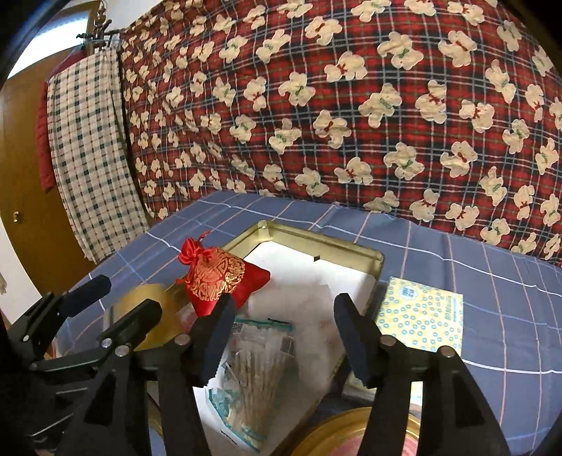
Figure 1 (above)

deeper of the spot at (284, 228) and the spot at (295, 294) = spot at (284, 228)
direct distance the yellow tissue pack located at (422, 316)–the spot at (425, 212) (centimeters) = 29.5
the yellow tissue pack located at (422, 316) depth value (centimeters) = 15.8
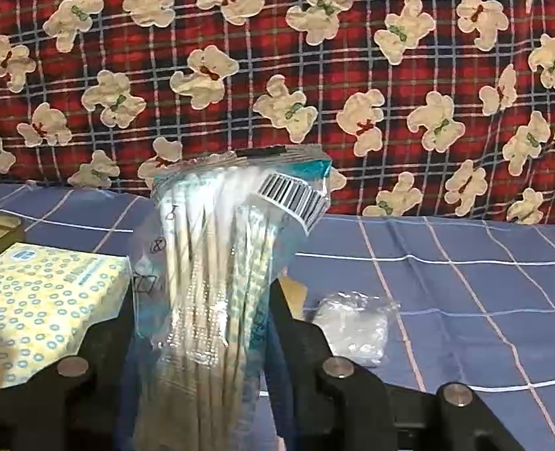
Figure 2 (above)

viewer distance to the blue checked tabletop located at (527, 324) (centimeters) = 30.2
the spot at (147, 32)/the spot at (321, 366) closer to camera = spot at (321, 366)
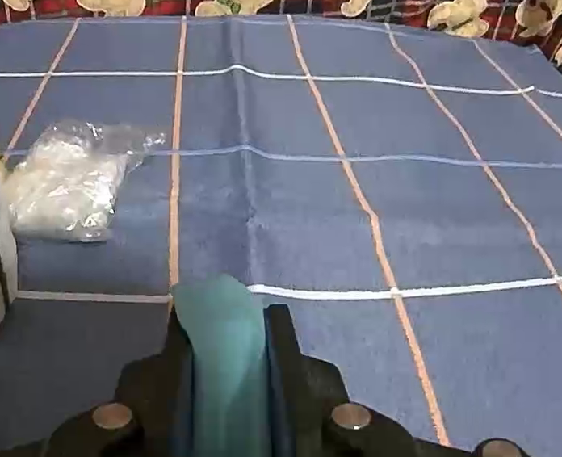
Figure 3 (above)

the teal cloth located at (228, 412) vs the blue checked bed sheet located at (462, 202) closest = teal cloth
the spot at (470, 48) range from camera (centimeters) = 41.2
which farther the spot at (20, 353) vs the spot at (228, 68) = spot at (228, 68)
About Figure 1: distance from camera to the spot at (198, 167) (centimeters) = 65.4
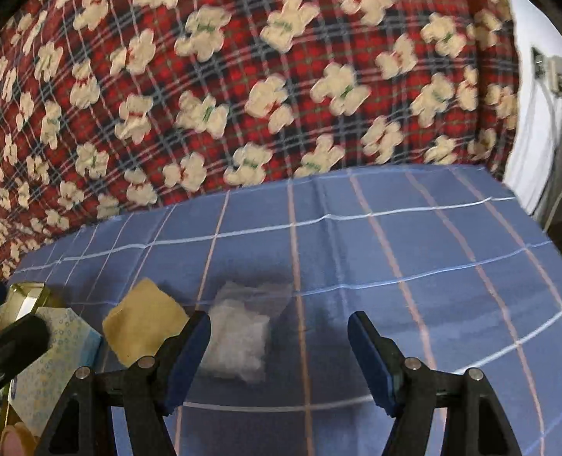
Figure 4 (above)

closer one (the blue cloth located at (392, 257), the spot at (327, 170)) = blue cloth located at (392, 257)
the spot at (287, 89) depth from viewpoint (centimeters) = 27.3
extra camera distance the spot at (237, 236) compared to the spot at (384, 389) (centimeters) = 20.6
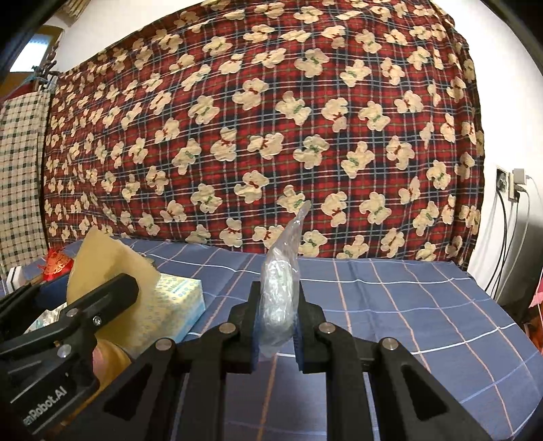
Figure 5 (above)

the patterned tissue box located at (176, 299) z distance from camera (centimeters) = 20.6
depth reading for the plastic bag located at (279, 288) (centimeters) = 9.2
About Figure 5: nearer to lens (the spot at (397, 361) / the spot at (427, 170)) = spot at (397, 361)
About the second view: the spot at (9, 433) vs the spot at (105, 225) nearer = spot at (9, 433)
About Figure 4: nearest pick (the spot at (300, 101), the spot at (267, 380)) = spot at (267, 380)
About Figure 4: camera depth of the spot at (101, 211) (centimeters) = 35.4
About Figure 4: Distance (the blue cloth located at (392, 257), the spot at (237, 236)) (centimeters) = 16.5
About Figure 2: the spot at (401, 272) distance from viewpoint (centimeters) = 37.7
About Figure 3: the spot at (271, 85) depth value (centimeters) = 31.0
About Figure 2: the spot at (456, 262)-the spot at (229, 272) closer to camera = spot at (229, 272)
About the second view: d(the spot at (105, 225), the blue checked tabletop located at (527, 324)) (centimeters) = 42.7
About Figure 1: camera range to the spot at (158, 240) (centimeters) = 41.7
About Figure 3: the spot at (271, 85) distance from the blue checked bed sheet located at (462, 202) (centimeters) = 14.3
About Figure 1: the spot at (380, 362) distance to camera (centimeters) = 6.4
